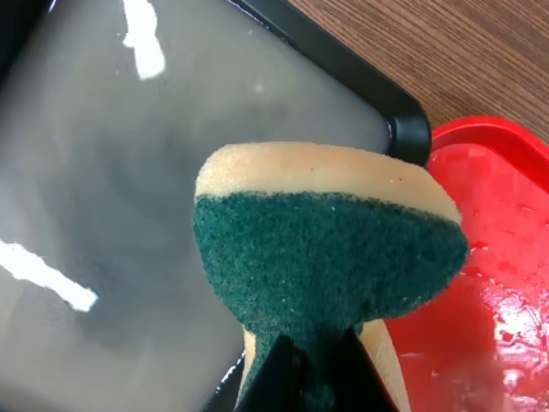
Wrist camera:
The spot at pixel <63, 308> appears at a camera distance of 24 cm.
